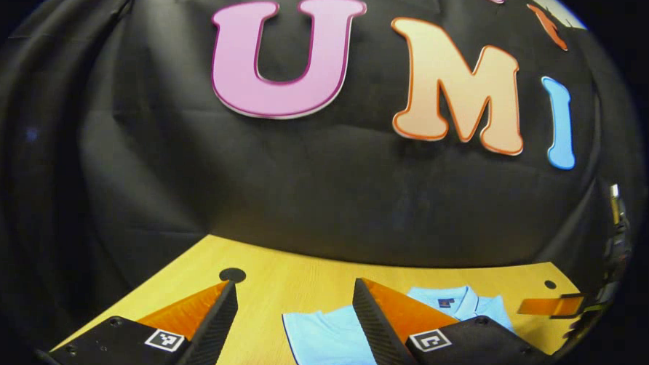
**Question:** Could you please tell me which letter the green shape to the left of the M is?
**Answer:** It's a U, but it's pink or purple, not green.

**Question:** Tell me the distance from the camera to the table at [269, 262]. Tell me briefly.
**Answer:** 440 millimeters from the camera.

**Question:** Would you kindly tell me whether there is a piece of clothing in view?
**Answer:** Yes, there is a piece of clothing in view.

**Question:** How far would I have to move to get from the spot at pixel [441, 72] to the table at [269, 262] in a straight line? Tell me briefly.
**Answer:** I'd say 551 millimeters.

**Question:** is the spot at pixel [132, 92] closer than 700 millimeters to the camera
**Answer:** yes

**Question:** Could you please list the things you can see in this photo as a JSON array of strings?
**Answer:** ["table", "shirt", "gripper fingers", "cloth backdrop", "decorative letters"]

